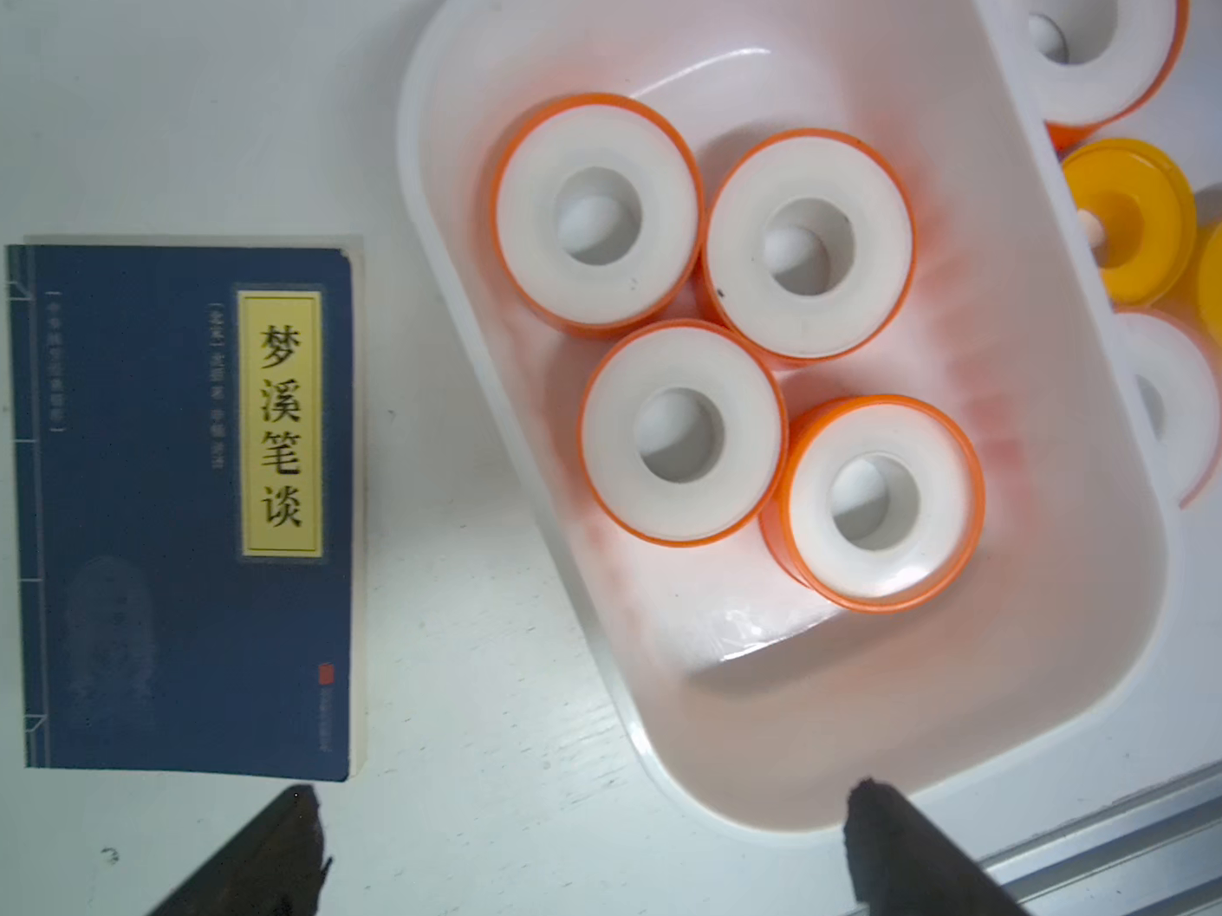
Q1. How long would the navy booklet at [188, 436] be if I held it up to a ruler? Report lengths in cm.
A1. about 18.5 centimeters

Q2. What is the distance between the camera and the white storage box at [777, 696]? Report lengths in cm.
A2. about 21.6 centimeters

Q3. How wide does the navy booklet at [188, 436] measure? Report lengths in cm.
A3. about 13.0 centimeters

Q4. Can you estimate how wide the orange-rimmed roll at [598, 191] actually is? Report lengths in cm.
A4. about 7.0 centimeters

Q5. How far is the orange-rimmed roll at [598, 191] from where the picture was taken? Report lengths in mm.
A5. about 207 millimeters

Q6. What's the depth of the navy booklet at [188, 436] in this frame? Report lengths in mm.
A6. about 215 millimeters

